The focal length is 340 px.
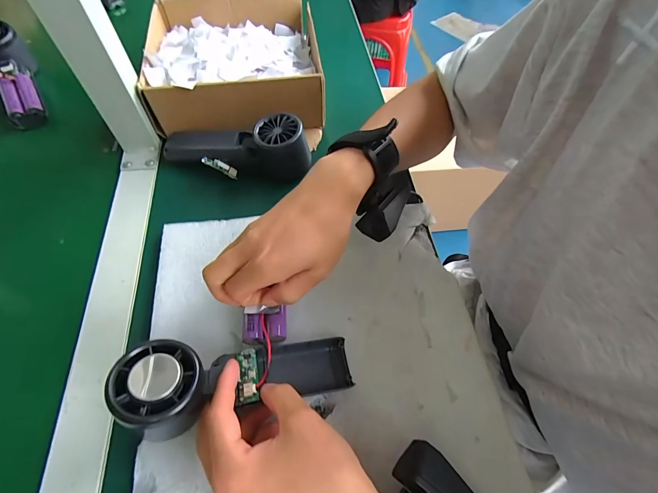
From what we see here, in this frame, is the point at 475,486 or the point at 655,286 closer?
the point at 655,286

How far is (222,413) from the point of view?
211mm

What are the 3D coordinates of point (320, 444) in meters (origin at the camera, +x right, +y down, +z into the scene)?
(-0.005, 0.116, 0.195)

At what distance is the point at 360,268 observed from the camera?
1.080 feet

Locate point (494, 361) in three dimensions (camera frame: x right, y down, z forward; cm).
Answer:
(17.7, 12.3, 35.1)

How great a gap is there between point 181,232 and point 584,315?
13.72 inches

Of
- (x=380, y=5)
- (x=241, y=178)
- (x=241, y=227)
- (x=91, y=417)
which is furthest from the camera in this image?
(x=380, y=5)

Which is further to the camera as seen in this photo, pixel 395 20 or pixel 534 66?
pixel 395 20

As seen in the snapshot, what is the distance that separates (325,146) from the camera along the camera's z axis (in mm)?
436

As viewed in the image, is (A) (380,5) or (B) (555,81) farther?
(A) (380,5)

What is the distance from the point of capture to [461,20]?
225.3 cm

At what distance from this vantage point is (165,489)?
23.4cm

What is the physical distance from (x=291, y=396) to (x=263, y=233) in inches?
4.56

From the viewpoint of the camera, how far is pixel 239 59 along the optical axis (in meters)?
0.43

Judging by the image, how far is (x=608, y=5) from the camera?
19.3cm

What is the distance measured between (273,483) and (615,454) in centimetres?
23.0

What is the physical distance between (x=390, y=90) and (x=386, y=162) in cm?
101.7

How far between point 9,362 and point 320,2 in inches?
36.63

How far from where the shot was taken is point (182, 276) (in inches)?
12.63

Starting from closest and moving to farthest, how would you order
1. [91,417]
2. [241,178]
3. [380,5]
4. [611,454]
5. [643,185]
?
[643,185]
[611,454]
[91,417]
[241,178]
[380,5]

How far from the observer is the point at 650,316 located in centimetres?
18.4

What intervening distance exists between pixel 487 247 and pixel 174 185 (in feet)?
1.19

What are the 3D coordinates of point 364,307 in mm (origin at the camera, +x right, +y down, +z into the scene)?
(34, 57, 310)
